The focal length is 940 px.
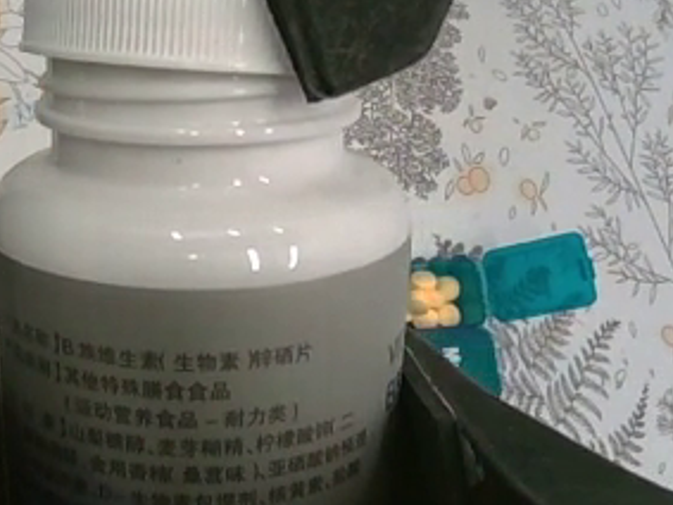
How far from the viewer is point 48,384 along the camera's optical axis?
0.10 m

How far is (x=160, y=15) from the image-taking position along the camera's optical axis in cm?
8.7

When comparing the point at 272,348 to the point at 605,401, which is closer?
the point at 272,348

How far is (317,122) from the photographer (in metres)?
0.10

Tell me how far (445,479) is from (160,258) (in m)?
0.04

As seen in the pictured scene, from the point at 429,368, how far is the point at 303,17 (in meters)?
0.05

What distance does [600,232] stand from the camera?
0.43 meters

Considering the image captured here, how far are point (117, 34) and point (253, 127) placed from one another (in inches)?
0.63

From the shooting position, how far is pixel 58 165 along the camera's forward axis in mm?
97

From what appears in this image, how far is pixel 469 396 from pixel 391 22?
0.04m

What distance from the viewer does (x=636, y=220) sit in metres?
0.44

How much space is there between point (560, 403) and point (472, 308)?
0.06 meters

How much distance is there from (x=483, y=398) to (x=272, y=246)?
0.112ft

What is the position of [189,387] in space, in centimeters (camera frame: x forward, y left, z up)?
(9.3, 1.5, -1.3)

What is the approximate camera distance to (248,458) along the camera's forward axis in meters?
0.10

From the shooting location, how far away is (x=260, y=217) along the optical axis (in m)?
0.09

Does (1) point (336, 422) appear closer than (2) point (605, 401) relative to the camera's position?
Yes

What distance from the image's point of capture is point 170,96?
0.295 feet

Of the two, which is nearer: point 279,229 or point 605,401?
point 279,229

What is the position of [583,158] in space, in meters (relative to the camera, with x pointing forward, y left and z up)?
(0.434, -0.109, 0.042)

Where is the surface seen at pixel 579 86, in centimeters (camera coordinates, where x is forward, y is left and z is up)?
(44.4, -11.0, 7.6)
